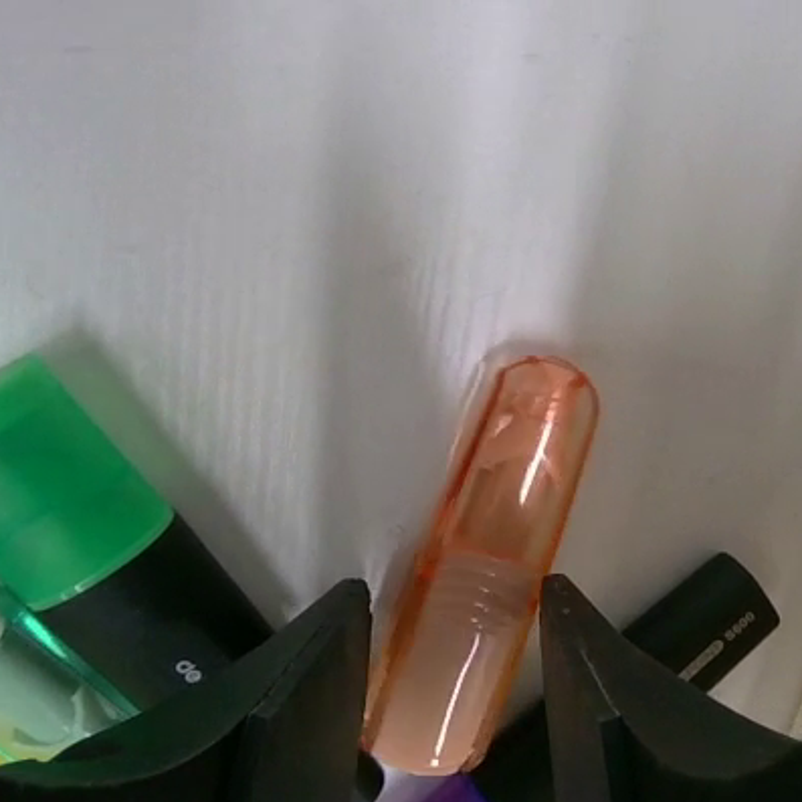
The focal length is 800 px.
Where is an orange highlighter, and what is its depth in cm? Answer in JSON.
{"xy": [467, 600], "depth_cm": 14.7}
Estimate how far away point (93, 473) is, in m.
0.12
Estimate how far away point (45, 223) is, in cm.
11.7
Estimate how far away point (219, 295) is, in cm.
12.7
